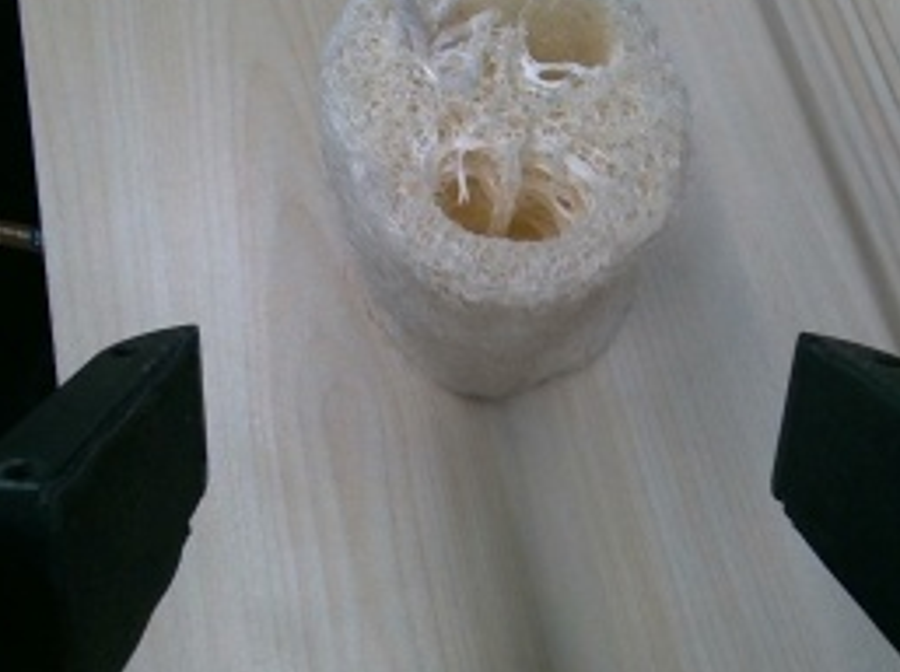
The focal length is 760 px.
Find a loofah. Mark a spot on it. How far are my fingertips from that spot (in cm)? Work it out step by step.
Where the fingertips would meet: pixel (475, 355), depth: about 11.2 cm
Loofah: pixel (506, 113), depth: about 11.7 cm
Ahead = object depth - fingertip depth = 11.7 - 11.2 = 0.5 cm
Right of the fingertips: about 0.5 cm
Down from the fingertips: about -3.7 cm
Total distance = sqrt(ahead^2 + right^2 + down^2) = sqrt(0.5^2 + 0.5^2 + (-3.7)^2) = 3.8 cm
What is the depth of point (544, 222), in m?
0.12
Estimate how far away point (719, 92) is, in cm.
20.2
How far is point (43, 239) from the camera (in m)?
0.21
